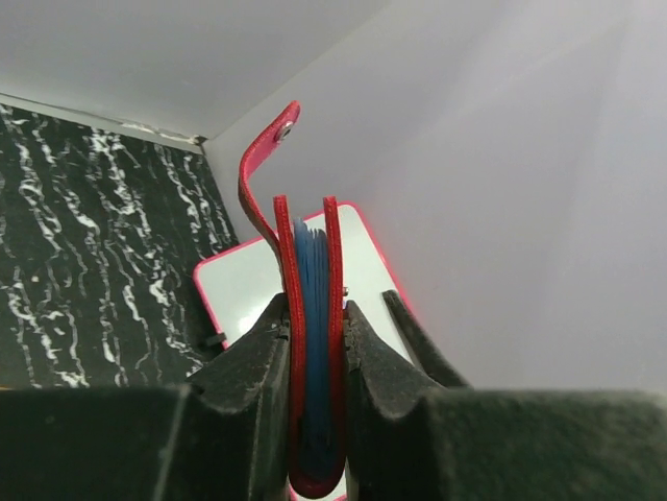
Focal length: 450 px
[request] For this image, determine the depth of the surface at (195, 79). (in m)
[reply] 0.772 m
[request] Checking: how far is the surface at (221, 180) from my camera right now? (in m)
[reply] 0.950 m
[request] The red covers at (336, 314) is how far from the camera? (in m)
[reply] 0.115 m
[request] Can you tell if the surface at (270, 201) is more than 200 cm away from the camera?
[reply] nope
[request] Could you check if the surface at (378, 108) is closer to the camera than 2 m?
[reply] yep
